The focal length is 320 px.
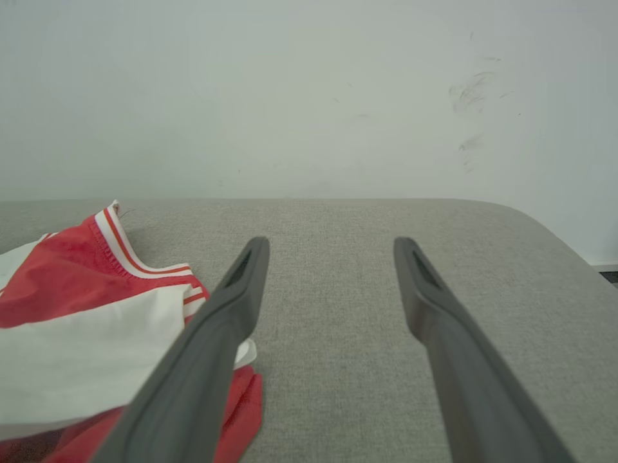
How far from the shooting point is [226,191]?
62.3 centimetres

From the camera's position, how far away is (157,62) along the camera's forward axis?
0.503 m

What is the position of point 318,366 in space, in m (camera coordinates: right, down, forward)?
(0.006, 0.087, 0.203)

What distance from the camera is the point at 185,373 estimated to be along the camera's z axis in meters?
0.065

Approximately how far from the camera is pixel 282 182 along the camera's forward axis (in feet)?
2.011

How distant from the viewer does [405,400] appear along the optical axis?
184 millimetres

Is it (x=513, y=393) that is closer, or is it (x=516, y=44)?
(x=513, y=393)

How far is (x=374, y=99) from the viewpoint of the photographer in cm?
52.8

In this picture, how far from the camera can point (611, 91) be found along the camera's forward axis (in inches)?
20.01

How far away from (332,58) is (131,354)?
0.492 meters

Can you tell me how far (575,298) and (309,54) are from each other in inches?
18.81

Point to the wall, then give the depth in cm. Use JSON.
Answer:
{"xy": [303, 96], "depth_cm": 52.7}

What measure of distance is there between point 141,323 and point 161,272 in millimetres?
81

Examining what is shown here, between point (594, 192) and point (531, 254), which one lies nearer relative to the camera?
point (531, 254)

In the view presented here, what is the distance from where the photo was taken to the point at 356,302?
24.8cm

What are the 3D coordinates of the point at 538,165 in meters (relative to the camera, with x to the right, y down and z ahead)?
(0.460, -0.133, 0.588)

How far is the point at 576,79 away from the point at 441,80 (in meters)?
0.244
